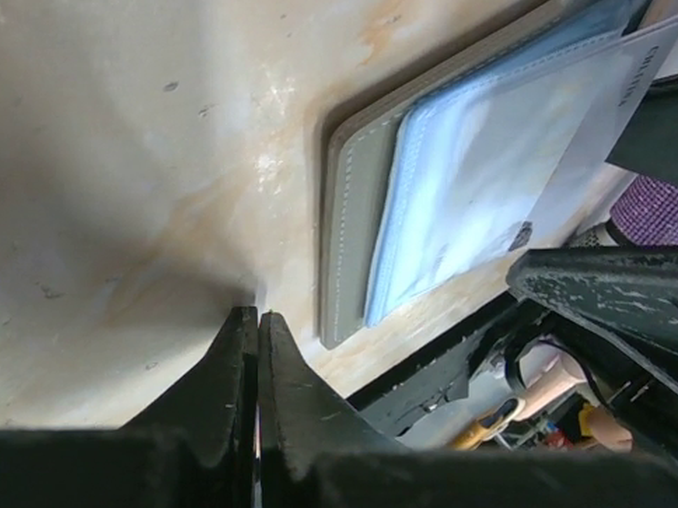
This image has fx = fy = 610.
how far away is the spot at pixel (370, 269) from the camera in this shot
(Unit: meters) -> 0.162 meters
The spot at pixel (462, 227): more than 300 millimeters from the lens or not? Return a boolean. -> false
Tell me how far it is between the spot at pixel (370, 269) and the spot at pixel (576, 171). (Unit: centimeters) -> 7.1 centimeters
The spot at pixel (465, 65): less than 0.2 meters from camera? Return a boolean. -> true
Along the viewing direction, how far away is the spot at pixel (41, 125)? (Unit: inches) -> 2.8 inches
